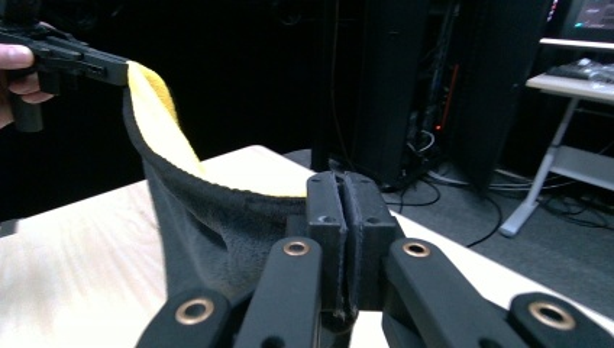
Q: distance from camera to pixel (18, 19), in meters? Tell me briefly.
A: Pixel (18, 19) sits 0.305 m from the camera.
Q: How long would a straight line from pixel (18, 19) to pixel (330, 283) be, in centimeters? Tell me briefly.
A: Pixel (18, 19) and pixel (330, 283) sit about 40.6 cm from each other.
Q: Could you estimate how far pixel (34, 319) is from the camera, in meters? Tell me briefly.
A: The distance from the camera to pixel (34, 319) is 0.374 m.
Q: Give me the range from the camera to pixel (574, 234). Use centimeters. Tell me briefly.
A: The camera is separated from pixel (574, 234) by 163.7 cm.
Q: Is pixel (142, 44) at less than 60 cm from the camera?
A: no
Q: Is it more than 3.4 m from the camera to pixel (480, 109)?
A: no
